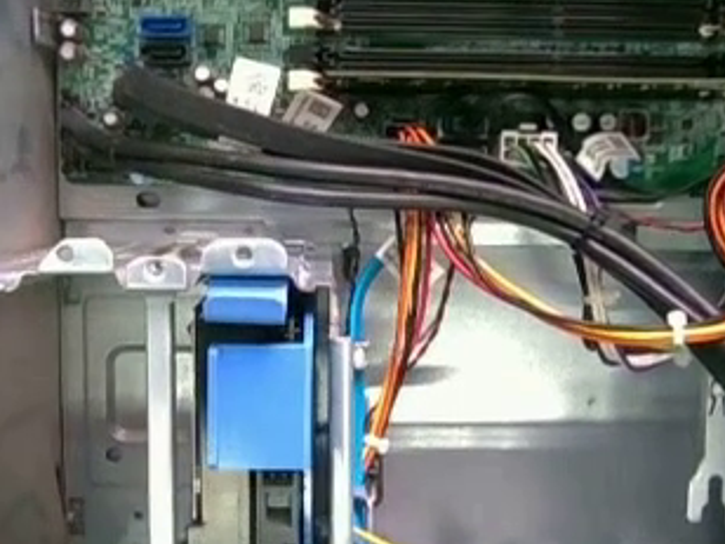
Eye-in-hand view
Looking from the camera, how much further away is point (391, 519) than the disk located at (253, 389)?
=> Something like 16.6 centimeters.
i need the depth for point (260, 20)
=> It's 32.2 centimeters away.
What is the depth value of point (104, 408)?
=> The camera is 34.6 centimeters from point (104, 408).
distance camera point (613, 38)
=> 32.3 centimeters, roughly.
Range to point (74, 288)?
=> 34.2 centimeters or so.
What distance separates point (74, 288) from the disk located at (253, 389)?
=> They're about 17.3 centimeters apart.
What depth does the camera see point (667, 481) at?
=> It's about 36.0 centimeters away.
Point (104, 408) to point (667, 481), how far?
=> Around 21.7 centimeters.
